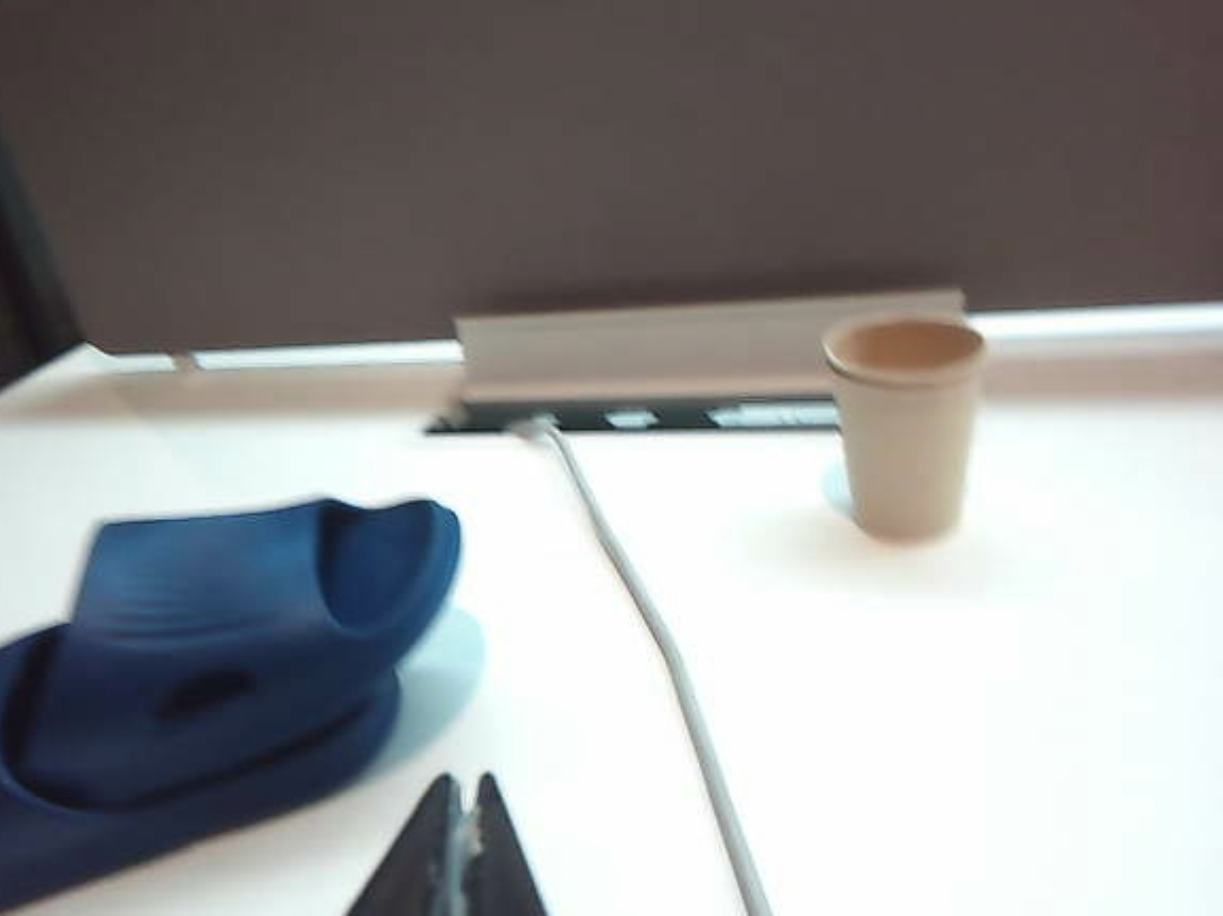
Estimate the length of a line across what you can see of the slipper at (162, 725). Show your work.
Real size ≈ 12.4 cm
Endpoints: (96, 540), (201, 834)
Size in the image = √((201 - 96)² + (834 - 540)²) = 312 px
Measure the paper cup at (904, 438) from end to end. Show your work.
Real size ≈ 11.3 cm
Endpoints: (904, 316), (904, 537)
Size in the image = 537 - 316 = 221 px
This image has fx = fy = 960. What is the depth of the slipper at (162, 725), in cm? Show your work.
Distance from the camera = focal length × real size / size in the image = 960 × 12.4 / 312 = 38.2 cm
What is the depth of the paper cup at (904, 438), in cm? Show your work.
Distance from the camera = focal length × real size / size in the image = 960 × 11.3 / 221 = 49.1 cm
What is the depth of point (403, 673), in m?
0.466
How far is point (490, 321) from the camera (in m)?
0.756
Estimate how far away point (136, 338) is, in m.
0.921
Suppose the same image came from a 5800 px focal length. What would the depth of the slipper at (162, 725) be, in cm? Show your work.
Distance from the camera = focal length × real size / size in the image = 5800 × 12.4 / 312 = 230.5 cm
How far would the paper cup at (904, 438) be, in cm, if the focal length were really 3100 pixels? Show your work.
Distance from the camera = focal length × real size / size in the image = 3100 × 11.3 / 221 = 158.5 cm
